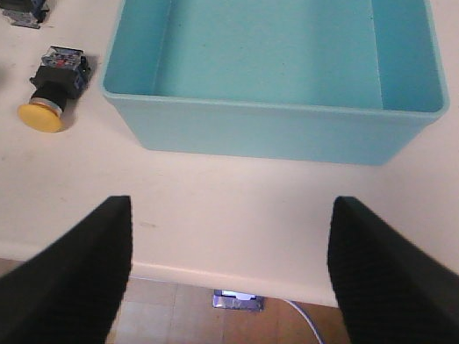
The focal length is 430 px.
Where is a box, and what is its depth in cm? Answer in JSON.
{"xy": [273, 40], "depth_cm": 44.2}
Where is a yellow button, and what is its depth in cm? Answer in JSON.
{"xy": [37, 116], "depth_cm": 37.8}
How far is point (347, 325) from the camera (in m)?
0.10
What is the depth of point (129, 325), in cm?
103.3
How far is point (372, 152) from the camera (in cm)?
34.8
